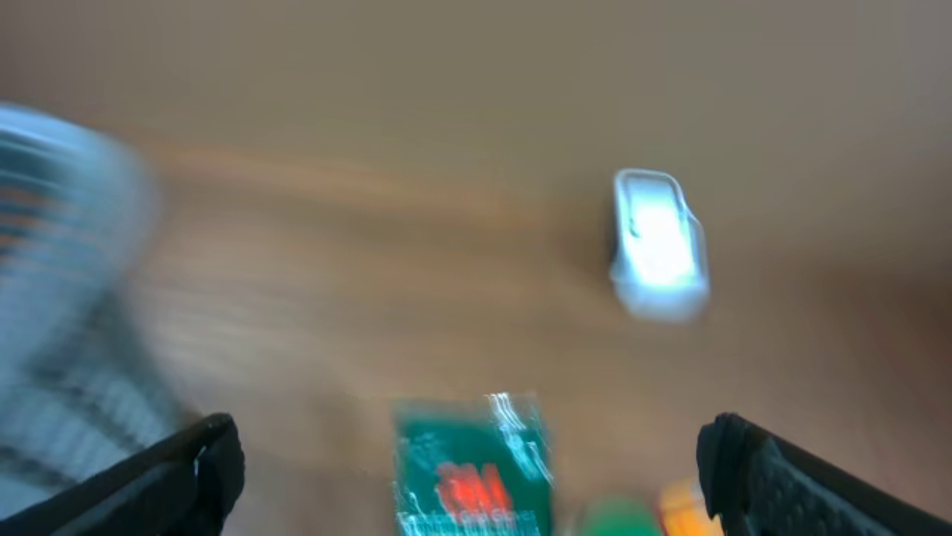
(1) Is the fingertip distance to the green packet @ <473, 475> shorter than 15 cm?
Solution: No
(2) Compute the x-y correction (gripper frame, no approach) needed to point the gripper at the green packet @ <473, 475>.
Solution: Left 0.3 cm, down 27.1 cm
